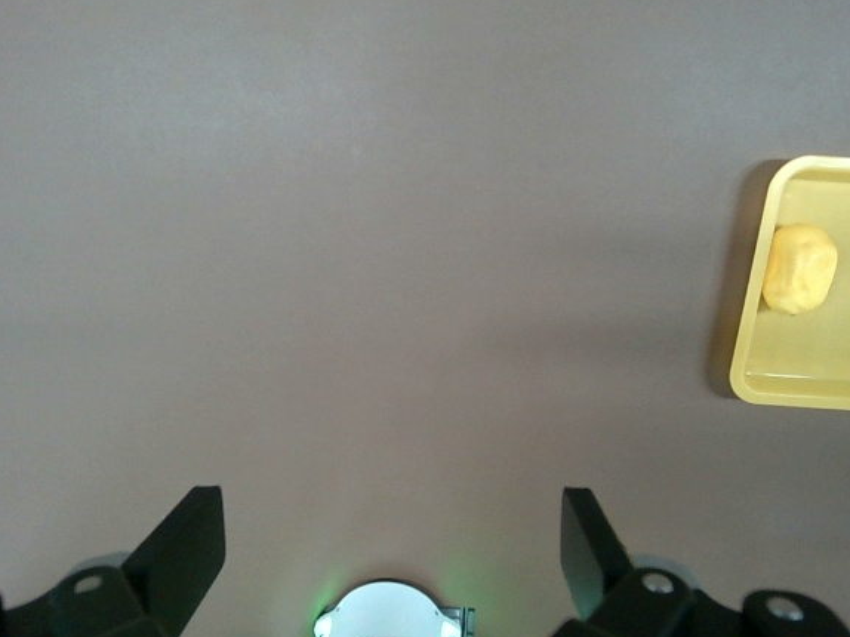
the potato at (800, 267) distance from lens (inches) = 22.3
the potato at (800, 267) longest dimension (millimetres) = 92
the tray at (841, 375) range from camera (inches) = 25.1
